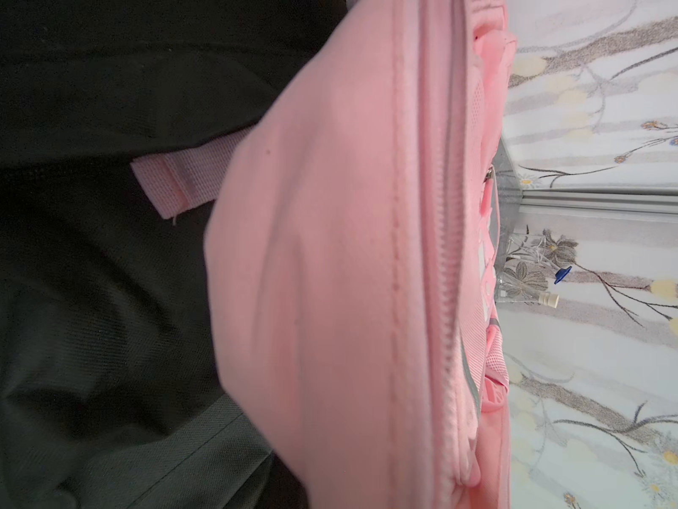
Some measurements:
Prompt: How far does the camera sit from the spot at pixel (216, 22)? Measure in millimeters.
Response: 151 mm

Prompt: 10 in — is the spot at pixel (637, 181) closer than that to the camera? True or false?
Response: false

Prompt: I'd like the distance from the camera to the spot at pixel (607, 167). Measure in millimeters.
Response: 547 mm

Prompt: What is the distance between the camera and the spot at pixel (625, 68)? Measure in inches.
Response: 14.4 in

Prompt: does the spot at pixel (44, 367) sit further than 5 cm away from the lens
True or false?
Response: true

